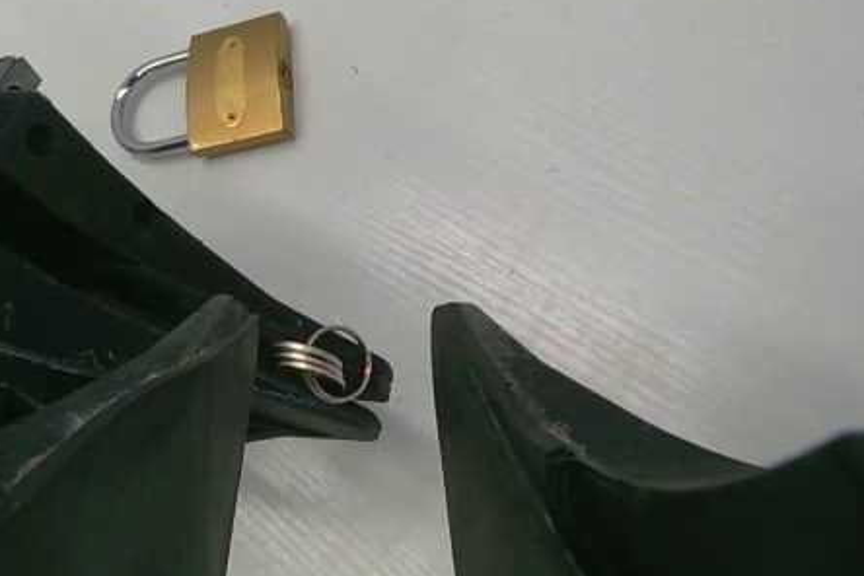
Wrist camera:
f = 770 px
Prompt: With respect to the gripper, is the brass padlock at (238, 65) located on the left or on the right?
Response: Left.

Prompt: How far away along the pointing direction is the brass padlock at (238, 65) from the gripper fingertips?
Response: 21.1 cm.

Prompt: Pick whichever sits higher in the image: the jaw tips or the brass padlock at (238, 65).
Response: The brass padlock at (238, 65).

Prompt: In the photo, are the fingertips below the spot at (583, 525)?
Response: No.

